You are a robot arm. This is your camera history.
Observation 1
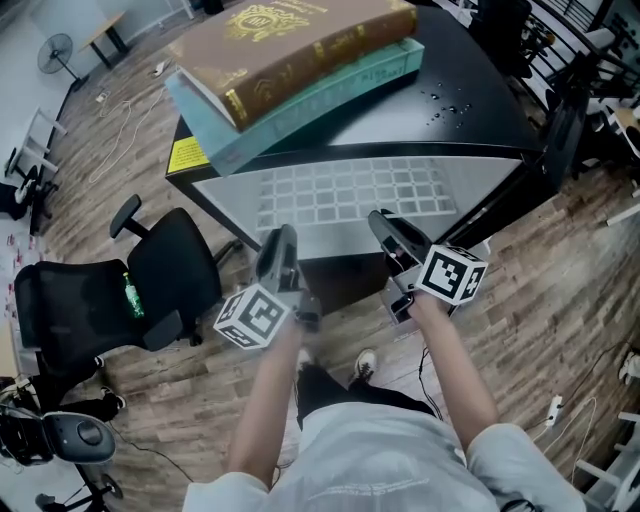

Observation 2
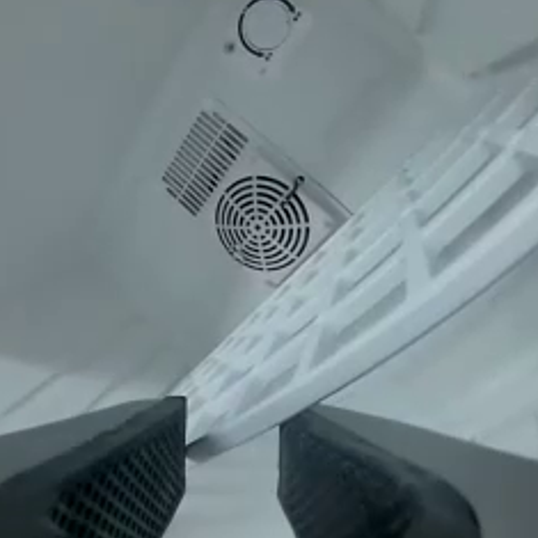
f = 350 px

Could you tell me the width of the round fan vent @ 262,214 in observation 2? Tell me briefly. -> Just about 0.076 m.
